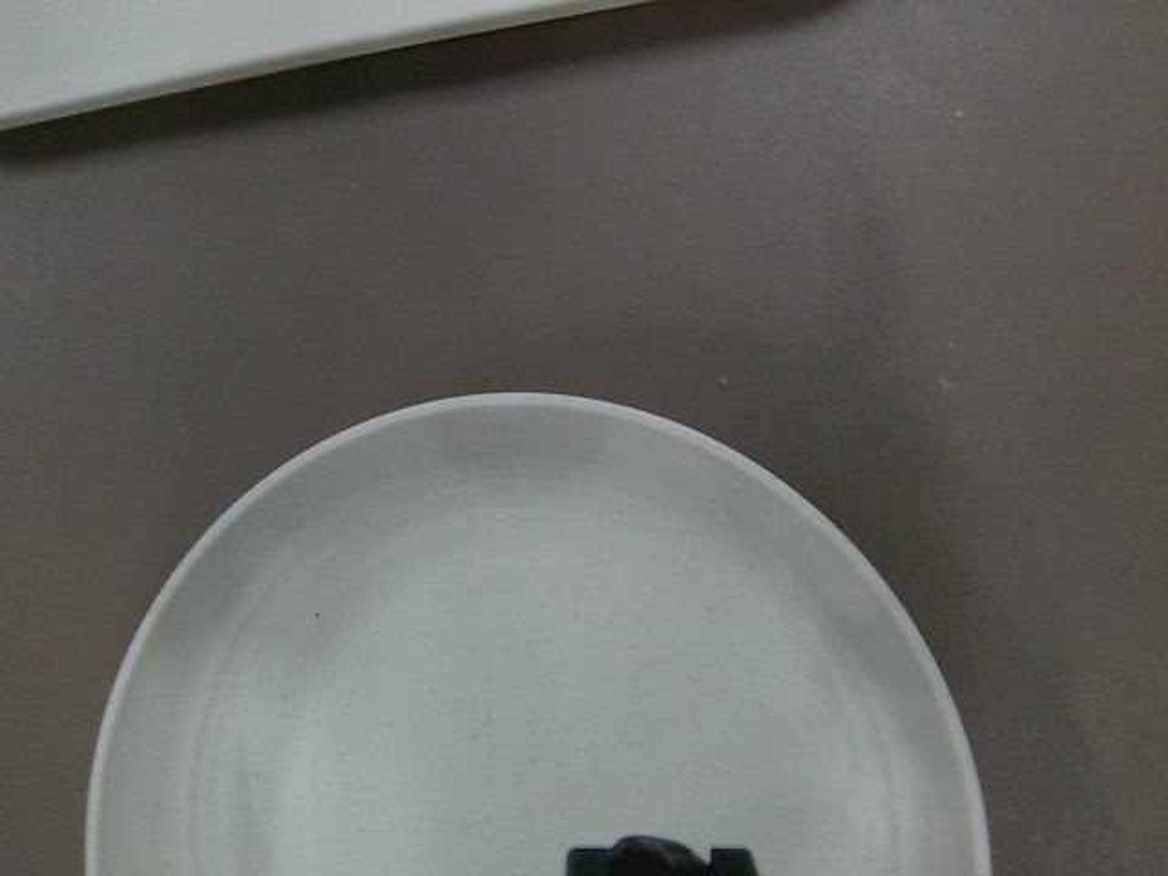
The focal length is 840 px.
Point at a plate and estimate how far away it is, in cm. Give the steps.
Location: (504, 630)
Edge pixels: (137, 635), (918, 635)
Apparent size = 918 - 137 = 781 px
True size ≈ 17.0 cm
Depth = focal length * true size / apparent size = 840 * 17.0 / 781 = 18.3 cm
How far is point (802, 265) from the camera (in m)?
0.21
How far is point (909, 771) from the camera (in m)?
0.18
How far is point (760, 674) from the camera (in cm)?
19.1
